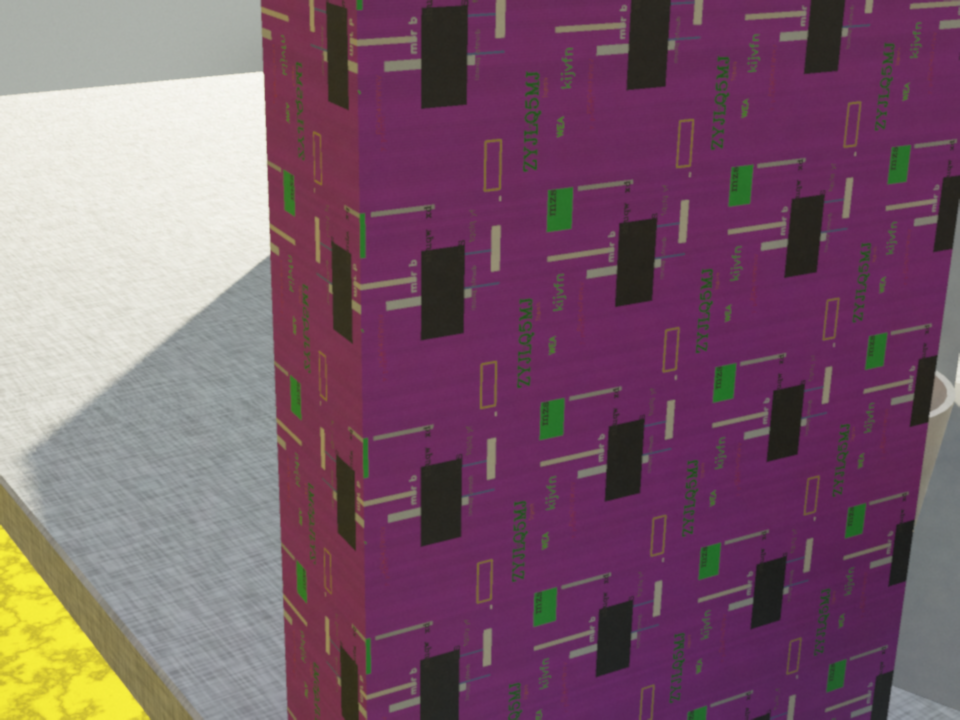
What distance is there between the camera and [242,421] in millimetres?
742

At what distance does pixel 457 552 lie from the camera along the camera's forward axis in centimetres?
38.2

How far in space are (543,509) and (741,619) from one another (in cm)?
9.1

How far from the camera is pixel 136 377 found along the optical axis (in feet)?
2.612

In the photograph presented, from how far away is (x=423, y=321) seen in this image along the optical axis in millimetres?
354

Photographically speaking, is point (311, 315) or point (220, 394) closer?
point (311, 315)

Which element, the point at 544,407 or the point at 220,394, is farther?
the point at 220,394

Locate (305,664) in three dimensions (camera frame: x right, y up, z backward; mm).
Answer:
(-51, -89, -424)

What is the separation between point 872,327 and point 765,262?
51mm

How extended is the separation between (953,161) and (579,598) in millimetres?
169

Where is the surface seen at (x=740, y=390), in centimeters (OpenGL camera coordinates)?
(7.4, -0.9, -41.3)

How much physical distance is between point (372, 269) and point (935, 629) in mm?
327

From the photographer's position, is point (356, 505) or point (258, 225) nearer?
point (356, 505)

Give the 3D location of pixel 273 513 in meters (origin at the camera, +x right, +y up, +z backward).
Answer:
(-0.092, -0.069, -0.647)

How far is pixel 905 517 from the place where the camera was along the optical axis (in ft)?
1.533

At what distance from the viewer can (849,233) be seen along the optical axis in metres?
0.414

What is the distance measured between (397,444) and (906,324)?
0.561 feet

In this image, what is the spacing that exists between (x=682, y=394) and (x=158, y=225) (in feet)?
2.449

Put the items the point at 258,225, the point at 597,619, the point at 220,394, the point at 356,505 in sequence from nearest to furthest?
the point at 356,505 → the point at 597,619 → the point at 220,394 → the point at 258,225

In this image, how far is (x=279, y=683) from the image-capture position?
523mm

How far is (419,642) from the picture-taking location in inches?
15.20

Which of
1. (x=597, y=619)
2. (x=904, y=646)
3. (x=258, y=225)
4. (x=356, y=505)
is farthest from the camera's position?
(x=258, y=225)

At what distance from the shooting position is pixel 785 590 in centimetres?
45.1
